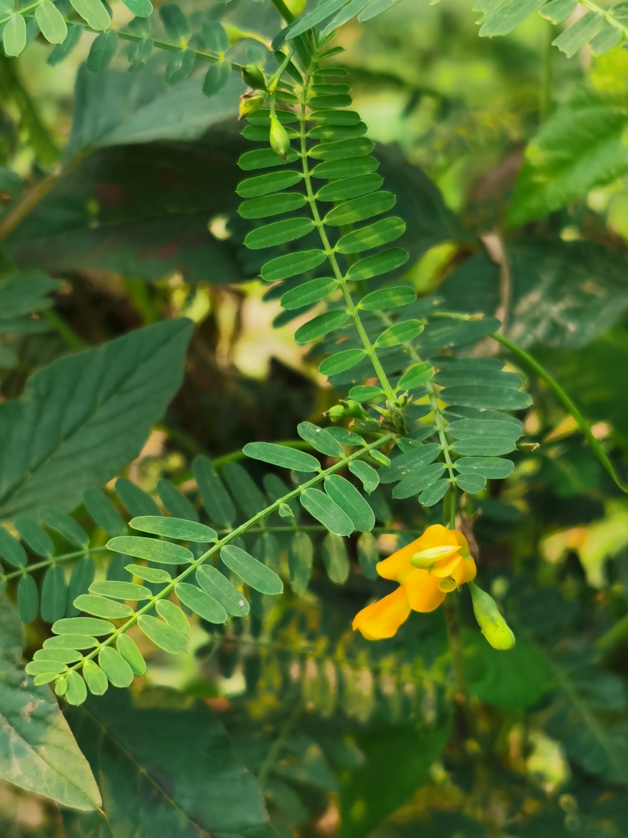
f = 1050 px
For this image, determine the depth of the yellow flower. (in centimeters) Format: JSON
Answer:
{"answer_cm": 19.1}
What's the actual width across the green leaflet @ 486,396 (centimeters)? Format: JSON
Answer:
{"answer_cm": 0.5}
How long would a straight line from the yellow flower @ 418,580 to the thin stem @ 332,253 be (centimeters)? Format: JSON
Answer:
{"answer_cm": 7.2}
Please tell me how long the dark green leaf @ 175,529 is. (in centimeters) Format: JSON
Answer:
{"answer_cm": 1.7}
